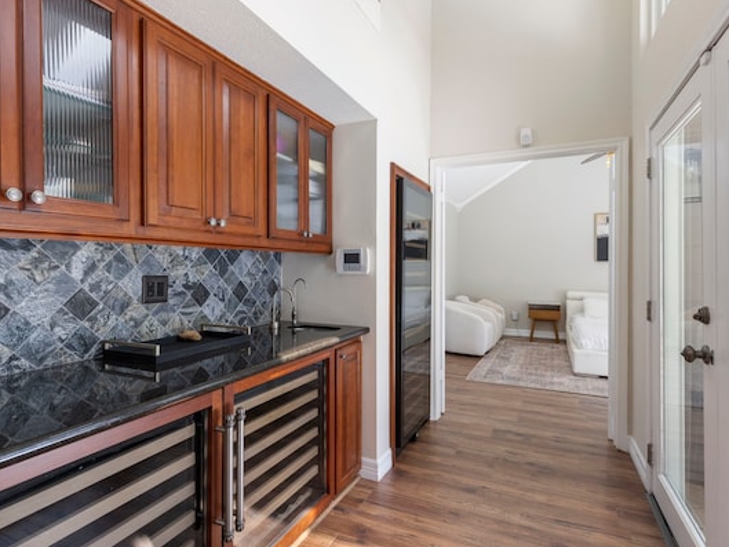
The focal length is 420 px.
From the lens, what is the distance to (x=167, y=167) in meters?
1.53

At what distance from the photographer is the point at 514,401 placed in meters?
3.91

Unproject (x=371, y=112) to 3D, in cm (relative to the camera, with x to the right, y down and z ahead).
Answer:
(4, -92, 238)

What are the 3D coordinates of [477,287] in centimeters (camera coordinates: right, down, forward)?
(213, 25, 791)

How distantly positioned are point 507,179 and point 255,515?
731 centimetres

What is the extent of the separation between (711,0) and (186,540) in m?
2.53

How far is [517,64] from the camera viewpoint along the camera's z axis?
3.14 metres

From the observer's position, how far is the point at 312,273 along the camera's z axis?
2.65m

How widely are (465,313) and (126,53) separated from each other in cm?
495

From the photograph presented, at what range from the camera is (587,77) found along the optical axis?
2962 mm

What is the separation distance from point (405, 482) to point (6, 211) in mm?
2288

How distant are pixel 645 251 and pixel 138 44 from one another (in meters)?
2.74

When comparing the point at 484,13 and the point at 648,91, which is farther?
the point at 484,13

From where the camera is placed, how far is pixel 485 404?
151 inches

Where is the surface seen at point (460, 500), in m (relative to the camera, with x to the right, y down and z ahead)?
(0.52, 1.23, 2.29)

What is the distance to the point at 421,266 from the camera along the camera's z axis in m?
3.12

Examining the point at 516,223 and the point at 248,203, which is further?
the point at 516,223

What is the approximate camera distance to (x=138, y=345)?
62.7 inches

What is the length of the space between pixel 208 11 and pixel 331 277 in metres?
1.52

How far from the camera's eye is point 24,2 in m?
1.12

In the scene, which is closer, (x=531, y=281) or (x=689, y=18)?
(x=689, y=18)

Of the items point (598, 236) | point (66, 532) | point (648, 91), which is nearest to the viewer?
point (66, 532)

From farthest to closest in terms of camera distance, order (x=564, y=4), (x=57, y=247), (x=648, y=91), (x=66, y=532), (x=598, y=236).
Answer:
(x=598, y=236) → (x=564, y=4) → (x=648, y=91) → (x=57, y=247) → (x=66, y=532)
